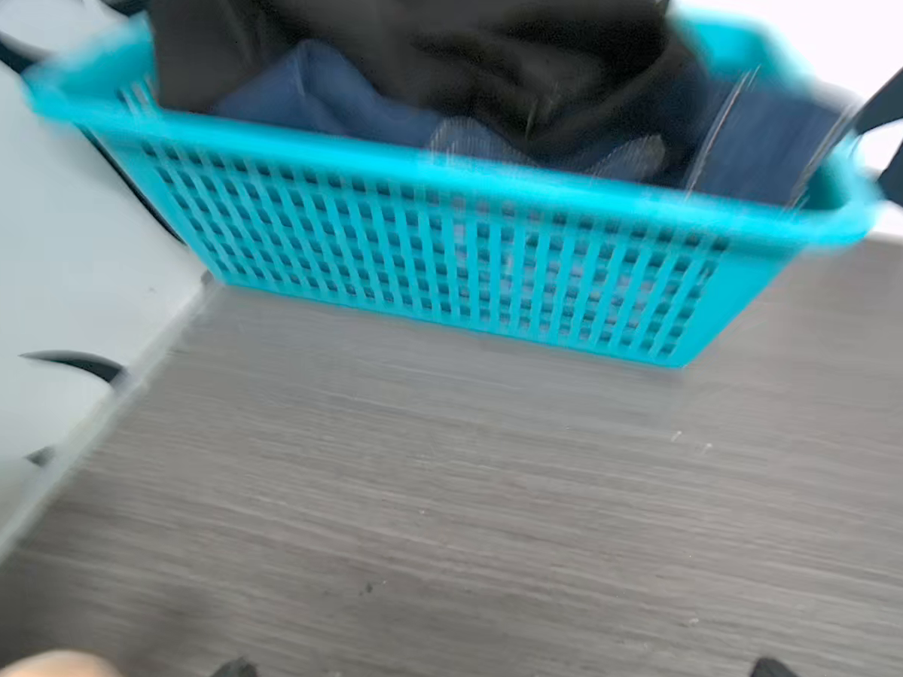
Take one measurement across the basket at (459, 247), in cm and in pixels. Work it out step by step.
Physical size ≈ 29.3 cm
Edge pixels: (96, 139), (792, 258)
Size in the image = √((792 − 96)² + (258 − 139)²) = 706 px
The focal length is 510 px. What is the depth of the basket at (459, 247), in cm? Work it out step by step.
Distance from the camera = focal length × physical size / size in the image = 510 × 29.3 / 706 = 21.2 cm
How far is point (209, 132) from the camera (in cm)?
19.8
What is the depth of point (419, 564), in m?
0.204
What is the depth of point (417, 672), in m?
0.179
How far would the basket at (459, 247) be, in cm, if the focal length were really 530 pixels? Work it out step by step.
Distance from the camera = focal length × physical size / size in the image = 530 × 29.3 / 706 = 22.0 cm
